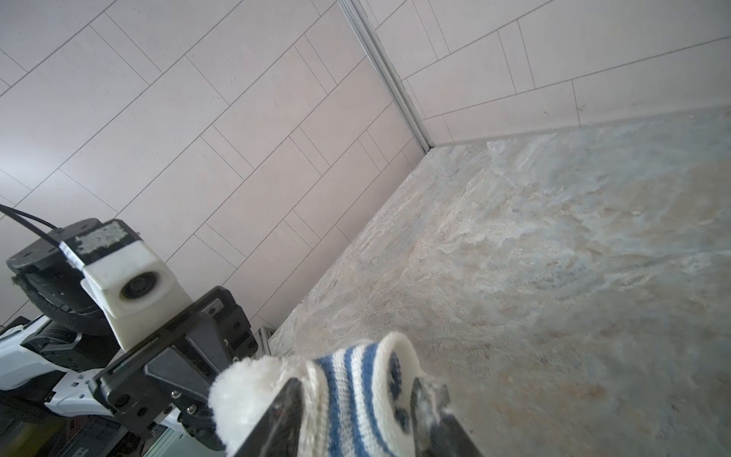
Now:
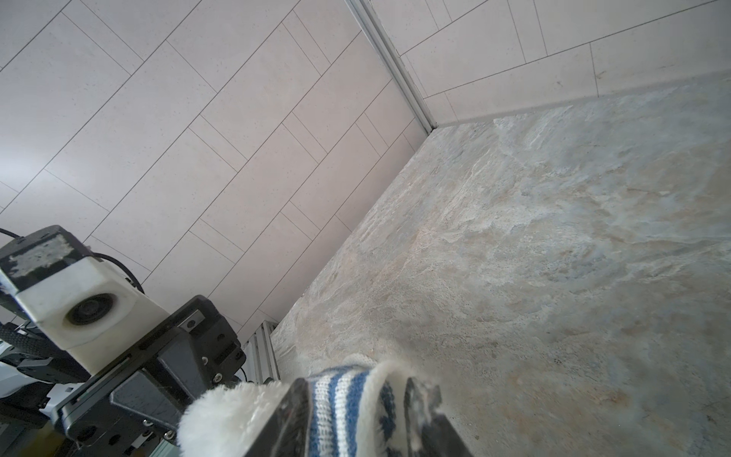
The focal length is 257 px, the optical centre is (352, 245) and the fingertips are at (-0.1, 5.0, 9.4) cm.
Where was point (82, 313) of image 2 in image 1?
[132, 289]
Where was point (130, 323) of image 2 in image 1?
[163, 304]
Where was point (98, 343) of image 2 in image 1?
[137, 319]
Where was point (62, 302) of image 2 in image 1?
[122, 276]
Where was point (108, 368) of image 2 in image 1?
[139, 346]
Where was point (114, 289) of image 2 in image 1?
[161, 268]
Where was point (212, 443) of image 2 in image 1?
[246, 398]
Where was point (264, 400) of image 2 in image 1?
[288, 366]
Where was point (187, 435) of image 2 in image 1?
[221, 395]
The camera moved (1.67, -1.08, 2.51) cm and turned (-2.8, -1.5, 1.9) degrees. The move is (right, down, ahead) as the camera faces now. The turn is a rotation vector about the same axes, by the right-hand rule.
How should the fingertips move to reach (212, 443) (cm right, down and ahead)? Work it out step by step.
In image 1: (246, 398)
Lens distortion: small
Without the rotation = (246, 398) rotated by (2.8, 1.5, -1.9) degrees = (261, 383)
Shift in y = 383 - 443 = -60 px
Pixels from centre = 383 - 245 = 138 px
Depth = (focal length * move down - pixels from centre * move ahead) / shift = (257 * (-1.08) - 138 * 2.51) / (-60) = (-277.56 - 346.38) / (-60) = -623.94 / (-60) = 10.4 cm
Right of the camera ~ -5.7 cm
Down from the camera ~ 7.5 cm
From the fingertips = (right, down, depth) - fingertips = (-5.7, 7.5, 10.4) - (-0.1, 5.0, 9.4) = (-5.6, 2.5, 1.0) cm
If I closed now, would that point be between the fingertips? no
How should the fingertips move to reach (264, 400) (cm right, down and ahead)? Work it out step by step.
In image 1: (288, 366)
Lens distortion: small
Without the rotation = (288, 366) rotated by (2.8, 1.5, -1.9) degrees = (300, 352)
Shift in y = 352 - 400 = -48 px
Pixels from centre = 352 - 245 = 107 px
Depth = (focal length * move down - pixels from centre * move ahead) / shift = (257 * (-1.08) - 107 * 2.51) / (-48) = (-277.56 - 268.57) / (-48) = -546.13 / (-48) = 11.4 cm
Right of the camera ~ -3.9 cm
Down from the camera ~ 6.4 cm
From the fingertips = (right, down, depth) - fingertips = (-3.9, 6.4, 11.4) - (-0.1, 5.0, 9.4) = (-3.8, 1.4, 2.0) cm
If I closed now, would that point be between the fingertips? no
